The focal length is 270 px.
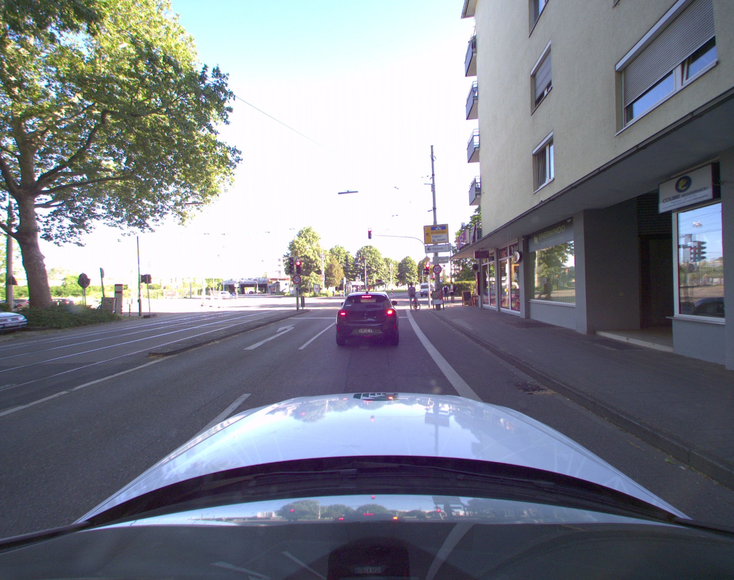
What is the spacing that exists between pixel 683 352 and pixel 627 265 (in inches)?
115

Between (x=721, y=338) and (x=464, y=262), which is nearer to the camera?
(x=721, y=338)

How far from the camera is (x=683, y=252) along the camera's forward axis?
4.80 m

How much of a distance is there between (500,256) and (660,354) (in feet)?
29.5

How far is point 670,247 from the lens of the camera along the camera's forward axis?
16.3ft

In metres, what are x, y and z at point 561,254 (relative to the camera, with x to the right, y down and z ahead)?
(6.42, -1.15, 9.32)

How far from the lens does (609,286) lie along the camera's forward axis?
6.99 meters

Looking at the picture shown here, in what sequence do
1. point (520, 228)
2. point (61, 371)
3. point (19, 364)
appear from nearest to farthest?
point (61, 371) → point (19, 364) → point (520, 228)

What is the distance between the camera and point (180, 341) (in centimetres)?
830

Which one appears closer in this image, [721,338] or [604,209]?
[721,338]

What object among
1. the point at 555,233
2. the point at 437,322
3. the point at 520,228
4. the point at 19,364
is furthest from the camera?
the point at 437,322

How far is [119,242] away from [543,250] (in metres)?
27.3

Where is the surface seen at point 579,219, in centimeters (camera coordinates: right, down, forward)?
(541, -178, 716)

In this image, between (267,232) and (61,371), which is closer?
(61,371)

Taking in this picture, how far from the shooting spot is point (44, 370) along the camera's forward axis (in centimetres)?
538

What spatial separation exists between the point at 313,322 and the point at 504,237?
8.77m

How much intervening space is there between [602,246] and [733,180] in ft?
10.7

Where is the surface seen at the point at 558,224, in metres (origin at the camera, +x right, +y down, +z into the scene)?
(5.71, -1.95, 8.43)

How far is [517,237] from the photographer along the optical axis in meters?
11.0

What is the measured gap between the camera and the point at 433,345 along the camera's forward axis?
7182 millimetres

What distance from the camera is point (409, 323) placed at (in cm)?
1143

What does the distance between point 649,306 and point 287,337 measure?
10077mm

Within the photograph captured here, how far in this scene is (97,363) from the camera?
5.81 meters
